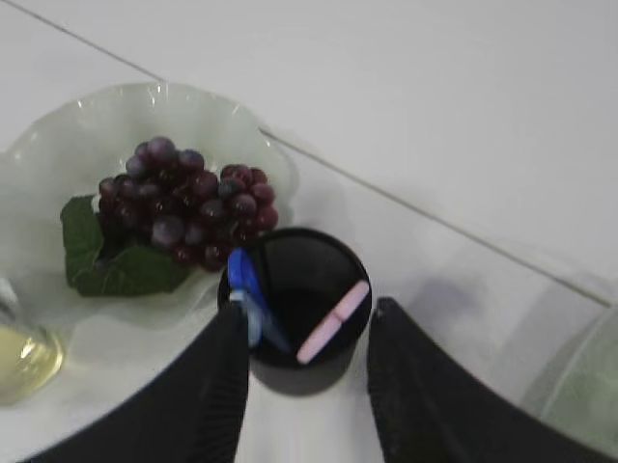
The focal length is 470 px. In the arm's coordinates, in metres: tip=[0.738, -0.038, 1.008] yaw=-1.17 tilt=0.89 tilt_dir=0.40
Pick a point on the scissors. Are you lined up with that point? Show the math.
Scissors: pixel (249, 278)
Where the gripper would land if lowered vertically: (300, 386)
Error right in the image ≈ -0.027 m
Error up in the image ≈ 0.049 m
Image right, in the arm's axes = (cos(yaw), sin(yaw)) = (cos(-1.17), sin(-1.17)) = (0.390, -0.921)
Image up, in the arm's axes = (-sin(yaw), cos(yaw)) = (0.921, 0.390)
Move = error right × image right + error up × image up = -0.027 × (0.390, -0.921) + 0.049 × (0.921, 0.390) = (0.035, 0.044) m
Goal = tip + move = (0.738, -0.038) + (0.035, 0.044) = (0.773, 0.006) m
Distance to move = √(0.035² + 0.044²) = 0.056 m
Lined up (within 0.02 m)? 0.056 ≥ 0.02, so no
